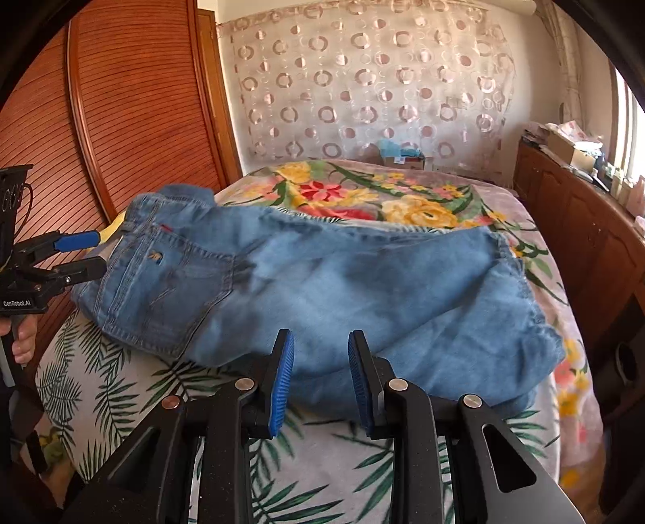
<question>please estimate depth for the palm-print sheet at <121, 383>
[cm] A rough figure will do. Digits only.</question>
<answer>18</answer>
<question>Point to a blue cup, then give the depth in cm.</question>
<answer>Blue cup not found.</answer>
<question>Point to the jeans, then give the depth in cm.</question>
<answer><323, 290>, 21 centimeters</answer>
<question>Give a pixel on the floral blanket, and its distance along the optical axis in cm.</question>
<answer><423, 210>, 87 centimeters</answer>
<question>Is the camera more than 20 centimeters away from pixel <481, 360>? Answer yes or no.</question>
<answer>No.</answer>
